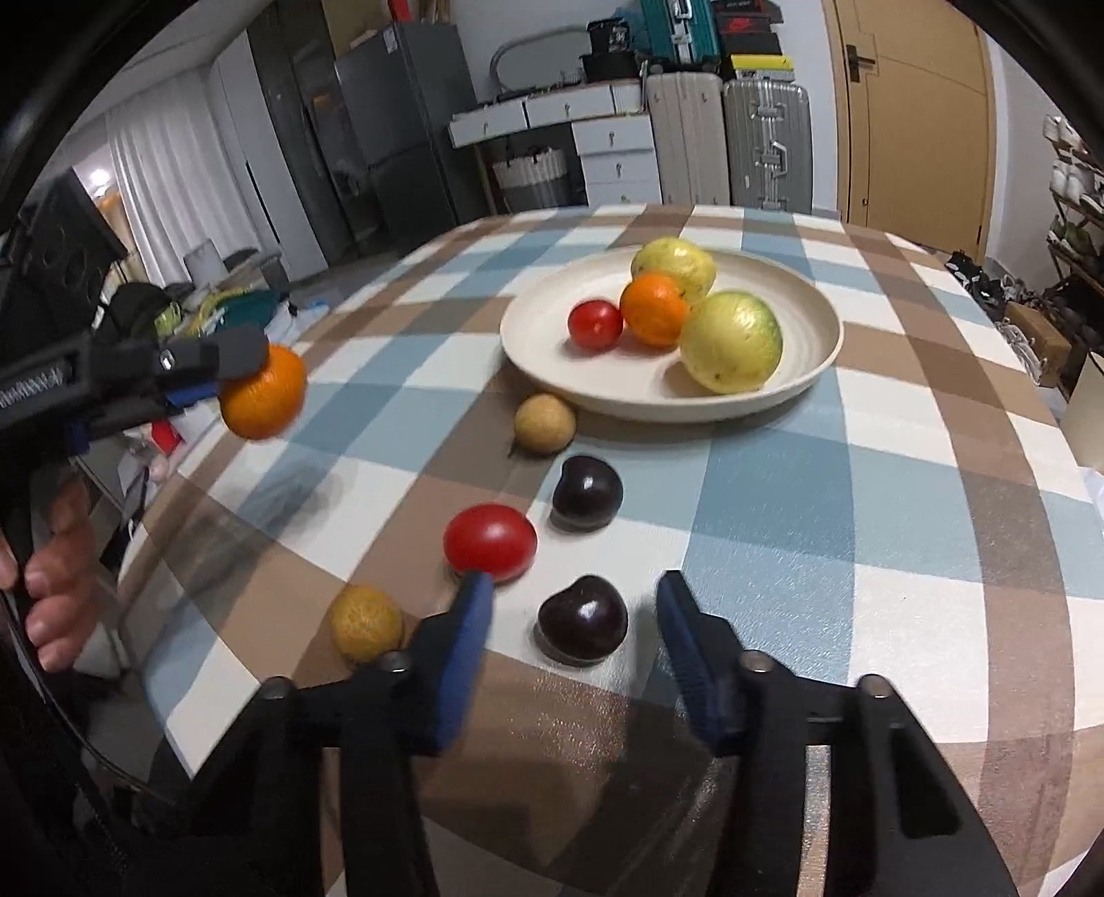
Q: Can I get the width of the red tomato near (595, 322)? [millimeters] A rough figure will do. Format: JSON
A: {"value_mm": 32}
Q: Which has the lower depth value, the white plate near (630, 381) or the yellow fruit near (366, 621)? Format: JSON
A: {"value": "yellow fruit"}
